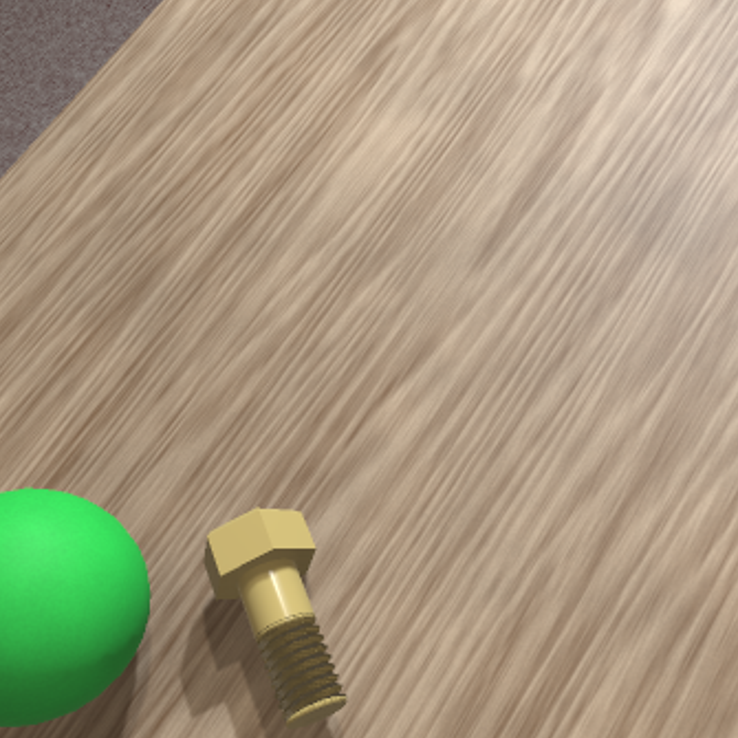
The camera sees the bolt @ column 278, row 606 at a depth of 182 mm.
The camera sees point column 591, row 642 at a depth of 178 mm.
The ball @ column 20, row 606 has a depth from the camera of 164 mm.
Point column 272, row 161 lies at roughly 282 mm from the camera.
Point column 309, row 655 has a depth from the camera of 178 mm.
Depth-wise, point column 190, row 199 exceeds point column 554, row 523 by 89 mm.
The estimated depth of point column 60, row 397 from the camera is 255 mm.
